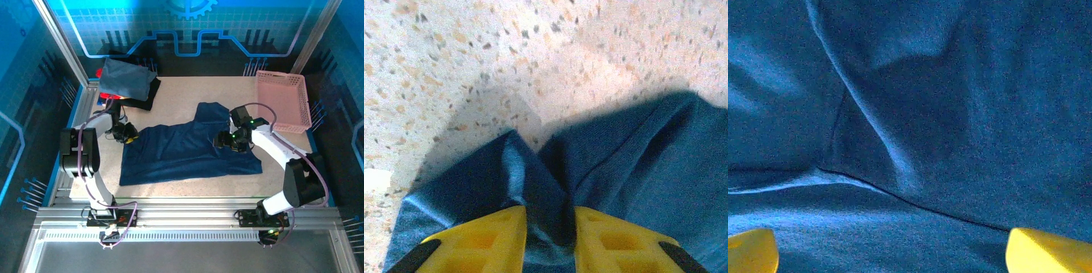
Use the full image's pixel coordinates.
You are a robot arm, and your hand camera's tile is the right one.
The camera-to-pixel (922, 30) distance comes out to 0.145 m.
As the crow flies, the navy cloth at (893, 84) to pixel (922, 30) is 0.031 m.
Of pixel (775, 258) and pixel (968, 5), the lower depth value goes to pixel (775, 258).
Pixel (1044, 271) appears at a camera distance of 0.076 m.
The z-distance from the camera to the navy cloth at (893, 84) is 0.158 m.
